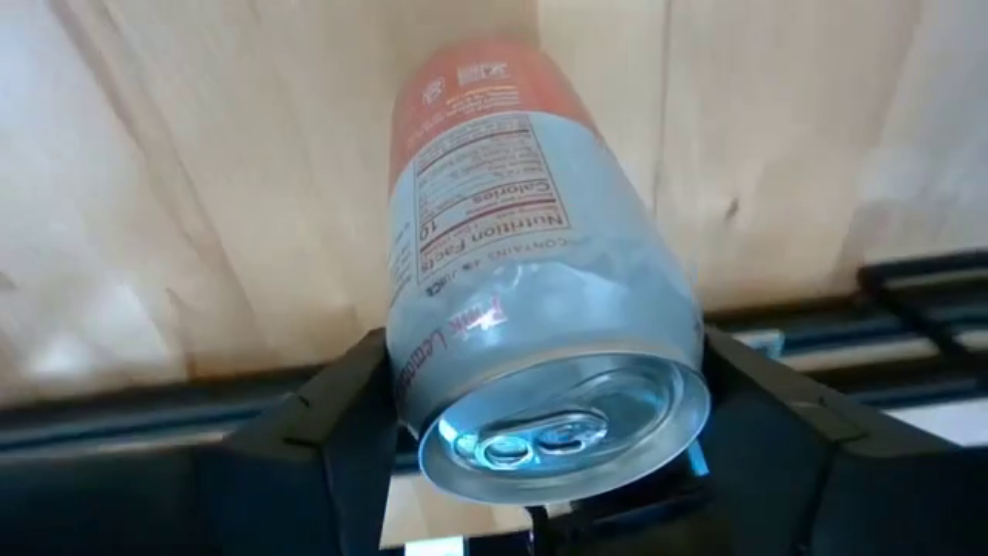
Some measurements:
<question>To grasp the can located at (547, 331), what opening width is needed?</question>
<answer>Approx. 5.2 centimeters</answer>
<question>depth of the can located at (547, 331)</question>
<answer>Approx. 7.8 centimeters</answer>
